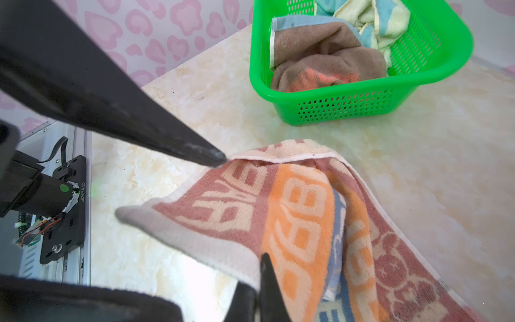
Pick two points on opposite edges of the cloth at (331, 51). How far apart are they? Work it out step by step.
Actual size ≈ 15.8 cm
Edge pixels: (270, 54), (376, 50)
Size in pixels = √((376 - 270)² + (54 - 50)²) = 106 px
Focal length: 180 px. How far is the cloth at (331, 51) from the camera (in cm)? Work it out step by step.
Distance = focal length × actual size / size in pixels = 180 × 15.8 / 106 = 26.8 cm
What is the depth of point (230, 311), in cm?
6.1
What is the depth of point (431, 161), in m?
0.246
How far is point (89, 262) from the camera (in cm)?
28.9
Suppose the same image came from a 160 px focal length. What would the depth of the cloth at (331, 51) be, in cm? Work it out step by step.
Distance = focal length × actual size / size in pixels = 160 × 15.8 / 106 = 23.8 cm
